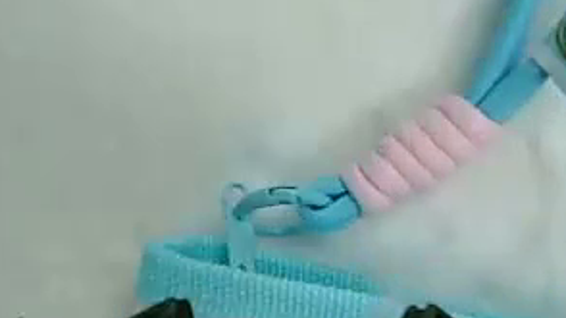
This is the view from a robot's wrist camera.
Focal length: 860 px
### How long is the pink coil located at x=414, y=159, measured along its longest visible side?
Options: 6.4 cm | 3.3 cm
3.3 cm

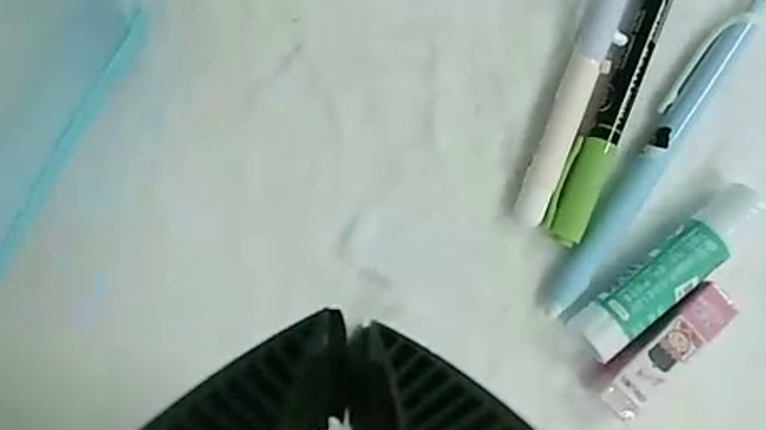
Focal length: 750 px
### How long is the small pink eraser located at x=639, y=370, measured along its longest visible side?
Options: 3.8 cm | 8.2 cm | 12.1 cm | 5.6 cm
5.6 cm

